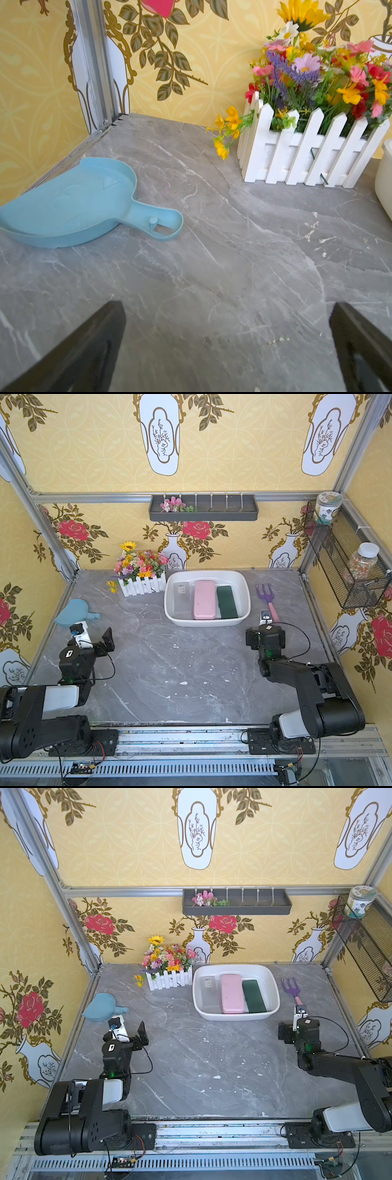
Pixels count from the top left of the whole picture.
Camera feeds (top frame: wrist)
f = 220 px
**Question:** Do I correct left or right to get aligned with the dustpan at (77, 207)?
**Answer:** left

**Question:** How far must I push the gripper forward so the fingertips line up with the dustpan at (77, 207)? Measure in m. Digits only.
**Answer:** 0.166

